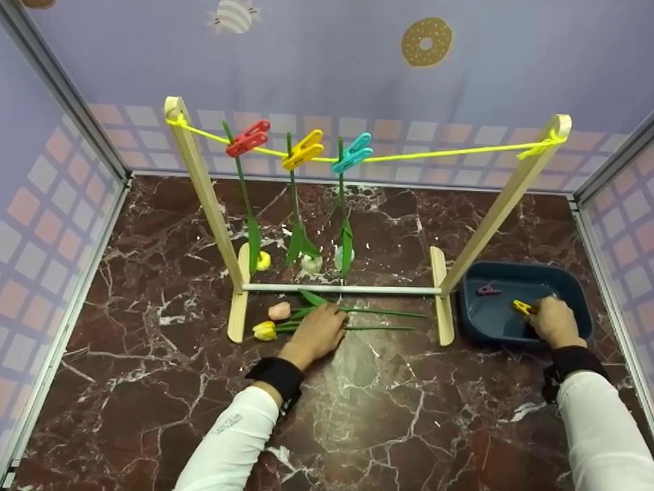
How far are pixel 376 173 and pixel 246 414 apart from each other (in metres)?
0.657

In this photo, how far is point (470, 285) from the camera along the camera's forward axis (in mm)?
772

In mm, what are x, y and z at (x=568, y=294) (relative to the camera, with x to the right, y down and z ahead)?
(533, 109, 778)

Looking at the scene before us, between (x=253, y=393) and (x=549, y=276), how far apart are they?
679 mm

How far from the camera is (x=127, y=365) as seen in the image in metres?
0.680

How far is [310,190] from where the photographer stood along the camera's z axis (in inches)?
35.58

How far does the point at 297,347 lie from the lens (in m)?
0.585

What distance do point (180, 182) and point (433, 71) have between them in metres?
0.643

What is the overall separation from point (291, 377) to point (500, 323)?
0.457 m

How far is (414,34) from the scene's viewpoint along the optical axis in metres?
0.633

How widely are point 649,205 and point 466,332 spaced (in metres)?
0.485

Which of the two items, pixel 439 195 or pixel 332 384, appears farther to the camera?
pixel 439 195

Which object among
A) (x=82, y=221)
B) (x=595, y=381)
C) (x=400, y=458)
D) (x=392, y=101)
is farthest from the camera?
(x=82, y=221)

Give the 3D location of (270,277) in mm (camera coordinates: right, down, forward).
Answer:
(-125, 69, 785)

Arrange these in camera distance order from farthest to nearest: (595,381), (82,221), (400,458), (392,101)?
(82,221)
(392,101)
(400,458)
(595,381)

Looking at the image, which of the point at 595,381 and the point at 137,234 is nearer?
the point at 595,381

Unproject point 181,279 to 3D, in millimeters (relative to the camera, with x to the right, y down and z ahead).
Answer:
(-312, 74, 772)

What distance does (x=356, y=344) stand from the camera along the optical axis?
0.710 meters

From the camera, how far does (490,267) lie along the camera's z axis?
790mm

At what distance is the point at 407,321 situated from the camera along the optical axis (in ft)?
2.426

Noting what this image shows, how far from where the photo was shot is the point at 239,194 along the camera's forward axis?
897mm

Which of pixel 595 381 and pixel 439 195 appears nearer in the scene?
pixel 595 381

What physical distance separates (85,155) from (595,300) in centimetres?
118.5
